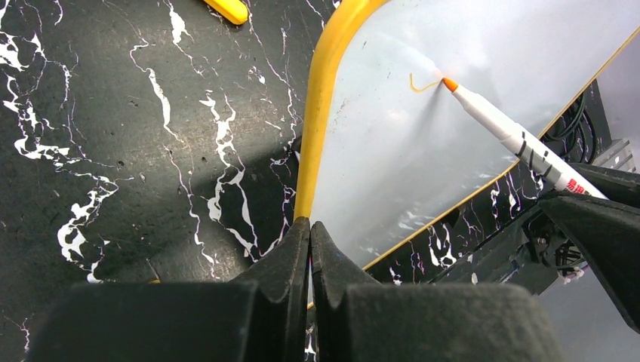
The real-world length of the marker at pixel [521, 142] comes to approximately 8 cm.
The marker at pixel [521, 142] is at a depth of 13 cm.
